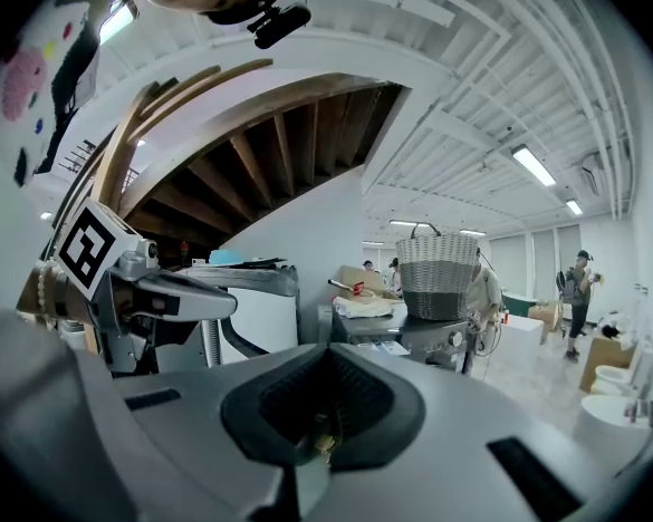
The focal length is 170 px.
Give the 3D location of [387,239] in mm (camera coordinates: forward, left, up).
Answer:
(4752, -1808, 645)

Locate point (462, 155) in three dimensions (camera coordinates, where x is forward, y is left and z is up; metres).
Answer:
(1.653, -1.816, 1.421)

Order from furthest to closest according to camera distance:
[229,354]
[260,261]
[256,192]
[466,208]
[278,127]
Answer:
[466,208] > [256,192] > [278,127] > [260,261] > [229,354]

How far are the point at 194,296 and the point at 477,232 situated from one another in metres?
5.849

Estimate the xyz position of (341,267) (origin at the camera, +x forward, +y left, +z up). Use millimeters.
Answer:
(2103, -184, -77)

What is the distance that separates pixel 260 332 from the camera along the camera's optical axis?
2.013 ft

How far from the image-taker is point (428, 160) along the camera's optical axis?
1953 mm

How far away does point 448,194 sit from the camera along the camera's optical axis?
282.5 centimetres

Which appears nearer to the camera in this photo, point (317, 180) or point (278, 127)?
point (278, 127)

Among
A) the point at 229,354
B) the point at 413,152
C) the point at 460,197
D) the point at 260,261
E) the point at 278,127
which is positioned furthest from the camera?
the point at 460,197

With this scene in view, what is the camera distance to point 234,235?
1.866 metres

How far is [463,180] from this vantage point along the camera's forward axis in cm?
219.5

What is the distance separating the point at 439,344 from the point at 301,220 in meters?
1.814

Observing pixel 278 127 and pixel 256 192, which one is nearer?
pixel 278 127

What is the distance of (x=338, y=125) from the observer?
116.5cm

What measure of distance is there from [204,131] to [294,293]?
1001mm

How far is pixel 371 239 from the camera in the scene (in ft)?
15.466

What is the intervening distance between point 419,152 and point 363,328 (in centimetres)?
235.7

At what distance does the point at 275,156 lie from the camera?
3.860ft

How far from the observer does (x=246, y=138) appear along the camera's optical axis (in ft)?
2.947

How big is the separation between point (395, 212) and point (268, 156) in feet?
12.335

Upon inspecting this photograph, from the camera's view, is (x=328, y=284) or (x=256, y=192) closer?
(x=256, y=192)

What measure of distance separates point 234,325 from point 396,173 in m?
2.914
